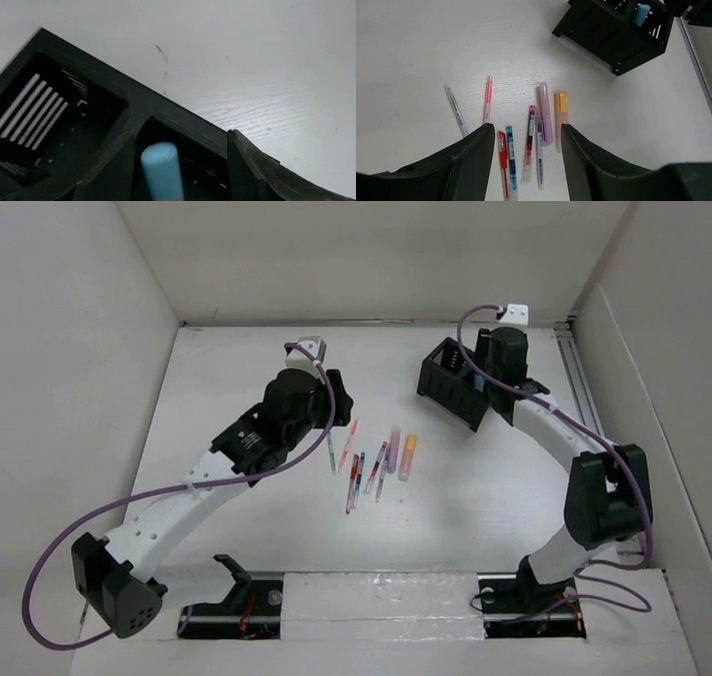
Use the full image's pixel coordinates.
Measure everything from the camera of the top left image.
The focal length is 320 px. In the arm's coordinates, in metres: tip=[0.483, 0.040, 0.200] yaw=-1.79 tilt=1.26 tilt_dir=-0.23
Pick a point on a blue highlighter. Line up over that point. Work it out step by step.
Blue highlighter: at (165, 195)
Going straight down, the gripper lands at: (180, 160)
Error right in the image ≈ -0.010 m
Error up in the image ≈ -0.020 m
Image right, in the arm's axes = (cos(yaw), sin(yaw)) = (cos(-1.79), sin(-1.79)) = (-0.217, -0.976)
Image up, in the arm's axes = (-sin(yaw), cos(yaw)) = (0.976, -0.217)
Move = error right × image right + error up × image up = -0.010 × (-0.217, -0.976) + (-0.020) × (0.976, -0.217) = (-0.017, 0.014) m
Target = tip + move = (0.483, 0.040) + (-0.017, 0.014) = (0.466, 0.054) m
Distance to move = √((-0.017)² + 0.014²) = 0.022 m
Lined up to begin with (within 0.02 m)? 0.022 ≥ 0.02, so no
